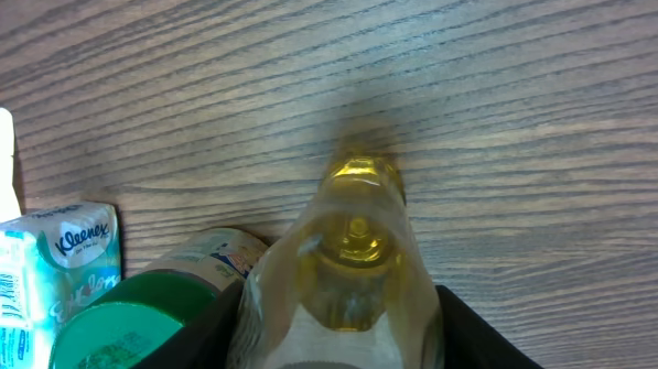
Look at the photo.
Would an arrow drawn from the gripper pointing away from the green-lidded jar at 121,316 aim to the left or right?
right
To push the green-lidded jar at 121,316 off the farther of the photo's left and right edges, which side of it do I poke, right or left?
left
